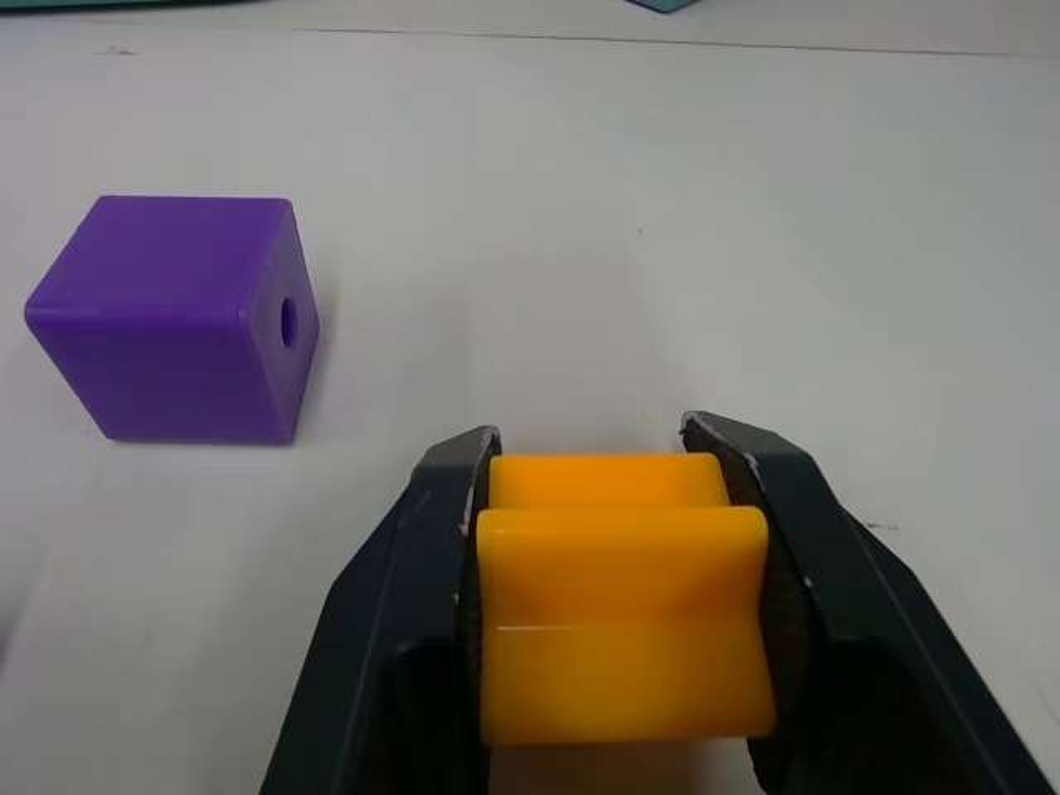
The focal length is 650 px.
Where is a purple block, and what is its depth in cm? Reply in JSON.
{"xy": [166, 340], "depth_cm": 9.5}
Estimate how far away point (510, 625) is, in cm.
6.9
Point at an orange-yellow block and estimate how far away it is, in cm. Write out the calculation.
Position in the image: (621, 611)
Edge pixels: (621, 455), (629, 742)
Span in pixels = √((629 − 621)² + (742 − 455)²) = 287 px
Real span ≈ 3.3 cm
Distance = focal length × real span / span in pixels = 650 × 3.3 / 287 = 7.5 cm
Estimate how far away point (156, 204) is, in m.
0.107
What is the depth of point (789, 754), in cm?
6.2
